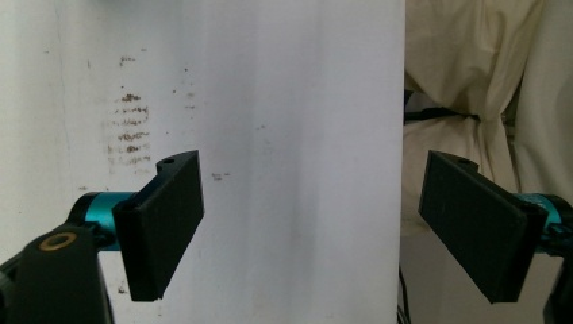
The picture puts the stained sheet at [284, 101] at a depth of 25 centimetres.
The spot at pixel [307, 307] appears at a camera distance of 27 centimetres.
Measured in 3D, the distance from the spot at pixel [400, 104] to the stained sheet at [284, 101] is 10 centimetres.
The camera sees the spot at pixel [400, 104] at a depth of 25 centimetres.
Between the spot at pixel [392, 219] and the spot at pixel [538, 189], the distance is 20 centimetres.
The distance between the lens and the spot at pixel [468, 131] is 40 centimetres.
Going straight from the spot at pixel [468, 131] to the spot at pixel [95, 132] covers 44 centimetres.
Looking through the camera, the spot at pixel [538, 189] is about 32 centimetres away.
